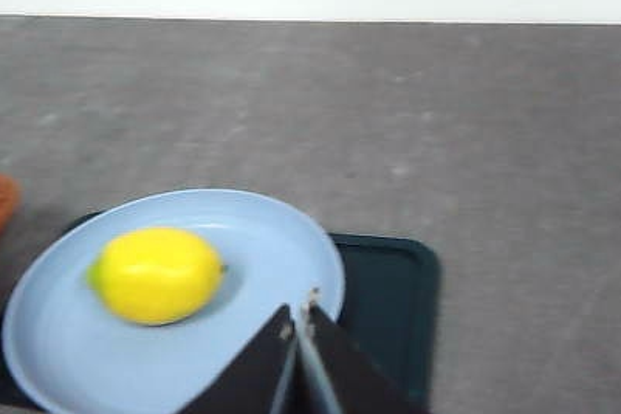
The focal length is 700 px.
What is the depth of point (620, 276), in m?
0.449
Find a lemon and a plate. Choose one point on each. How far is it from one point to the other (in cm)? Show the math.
Lemon: pixel (155, 275), depth ≈ 39.6 cm
Plate: pixel (96, 369), depth ≈ 39.9 cm
Difference across the image ≈ 6.4 cm
Depth difference = 39.9 - 39.6 = 0.3 cm
Total distance = sqrt(difference across the image^2 + depth difference^2) = sqrt(6.4^2 + 0.3^2) = 6.4 cm
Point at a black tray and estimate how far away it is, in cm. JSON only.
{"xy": [394, 275], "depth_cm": 45.7}
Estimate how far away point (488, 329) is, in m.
0.422
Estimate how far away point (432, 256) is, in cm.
46.3
